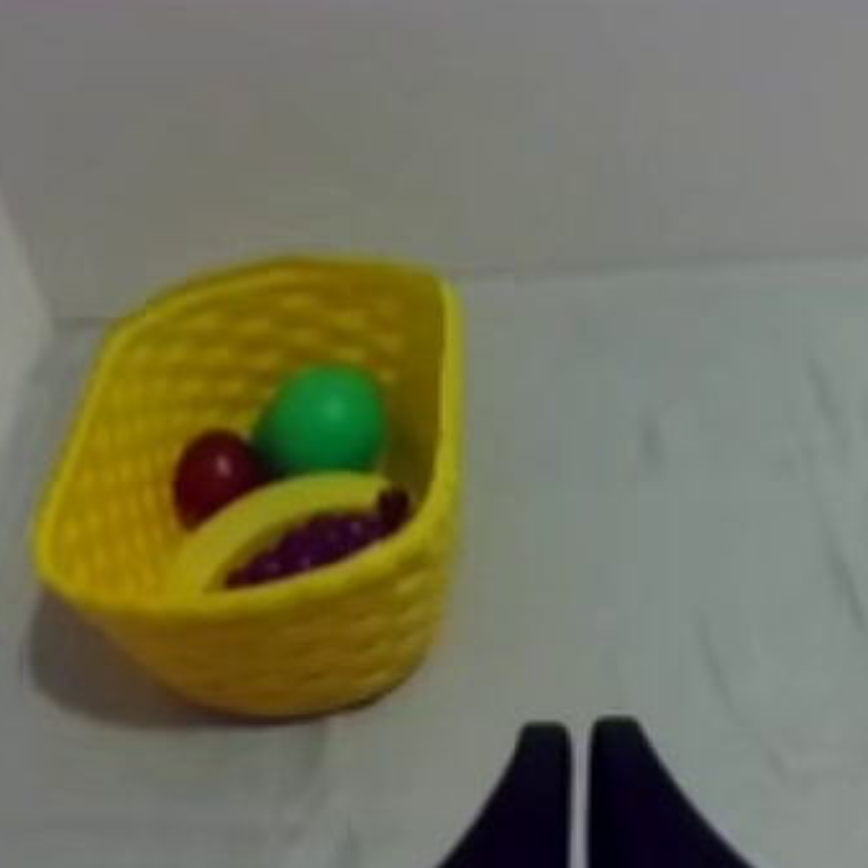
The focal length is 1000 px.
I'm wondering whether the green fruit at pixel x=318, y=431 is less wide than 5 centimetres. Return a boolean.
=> False
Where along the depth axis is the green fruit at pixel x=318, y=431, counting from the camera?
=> 47.1 centimetres
